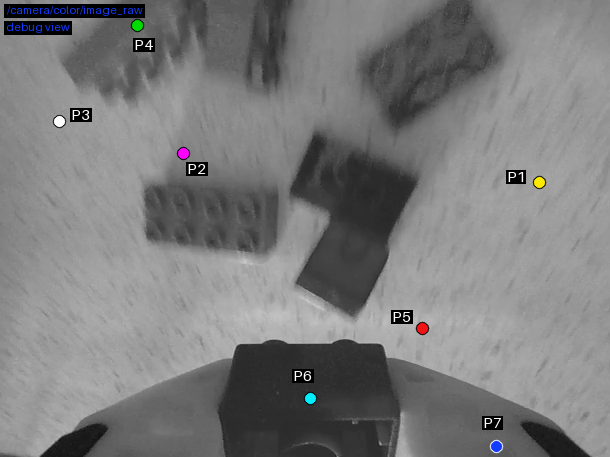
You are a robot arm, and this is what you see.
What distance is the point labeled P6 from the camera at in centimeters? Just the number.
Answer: 6.9
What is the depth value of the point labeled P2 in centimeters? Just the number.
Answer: 20.3
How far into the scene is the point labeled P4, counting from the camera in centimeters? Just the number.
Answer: 16.0
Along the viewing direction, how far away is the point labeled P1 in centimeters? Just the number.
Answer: 16.7
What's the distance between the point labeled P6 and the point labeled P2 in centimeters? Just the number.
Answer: 16.3
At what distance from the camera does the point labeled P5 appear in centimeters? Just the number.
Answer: 19.4
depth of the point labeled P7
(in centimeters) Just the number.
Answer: 5.6
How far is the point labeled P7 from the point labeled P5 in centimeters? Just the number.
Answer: 14.2
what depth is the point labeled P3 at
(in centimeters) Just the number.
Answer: 21.6
